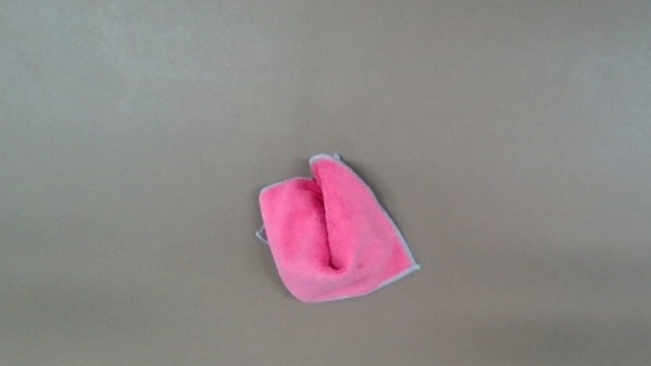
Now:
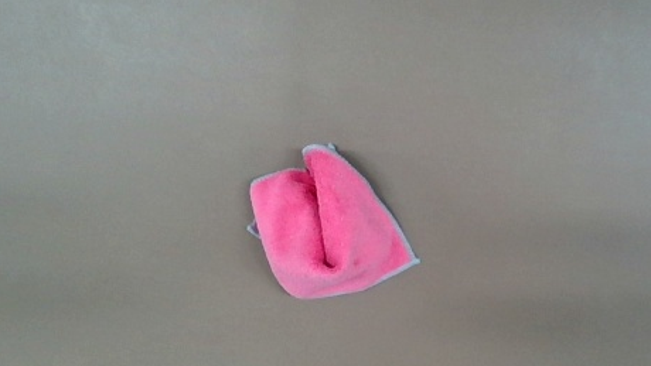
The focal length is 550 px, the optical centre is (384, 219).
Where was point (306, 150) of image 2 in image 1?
[313, 159]
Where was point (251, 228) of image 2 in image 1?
[259, 233]
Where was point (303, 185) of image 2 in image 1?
[310, 193]
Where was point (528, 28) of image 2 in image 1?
[522, 48]
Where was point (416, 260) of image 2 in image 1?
[417, 266]
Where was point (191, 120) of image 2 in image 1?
[205, 131]
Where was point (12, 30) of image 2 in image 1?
[38, 45]
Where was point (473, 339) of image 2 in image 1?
[471, 343]
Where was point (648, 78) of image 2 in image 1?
[635, 94]
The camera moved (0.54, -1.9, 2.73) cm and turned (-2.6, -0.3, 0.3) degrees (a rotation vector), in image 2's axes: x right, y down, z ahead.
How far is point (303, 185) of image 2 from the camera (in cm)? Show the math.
Same point in image 1: (310, 193)
Lens distortion: small
With the camera's turn undone = (310, 193) rotated by (2.6, 0.3, -0.3) degrees = (312, 168)
Shift in y = 168 - 185 = -17 px
Pixels from centre = 168 - 219 = -51 px
Depth = (focal length × move down - pixels from centre × move ahead) / shift = (550 × (-1.9) - (-51) × 2.73) / (-17) = (-1045 - (-139.23)) / (-17) = -905.77 / (-17) = 53.3 cm
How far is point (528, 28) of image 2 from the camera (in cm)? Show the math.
Same point in image 1: (522, 48)
Lens distortion: small
With the camera's turn undone = (522, 48) rotated by (2.6, 0.3, -0.3) degrees = (526, 19)
Shift in y = 19 - 28 = -9 px, too small to triangulate
Depth by eye ≈ 52.1 cm
